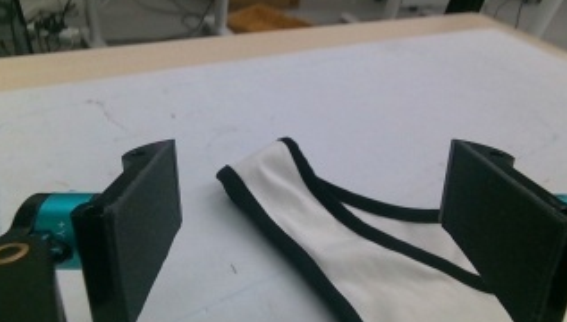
Of the surface at [428, 138] and the surface at [2, 188], the one nearer the lens is the surface at [2, 188].
The surface at [77, 95] has a depth from the camera of 27.3 cm.
Of the two, the surface at [188, 47] and the surface at [532, 25], the farther is the surface at [532, 25].
Comparing how far the surface at [446, 118] and the surface at [362, 254] are from the camera, the nearer is the surface at [362, 254].
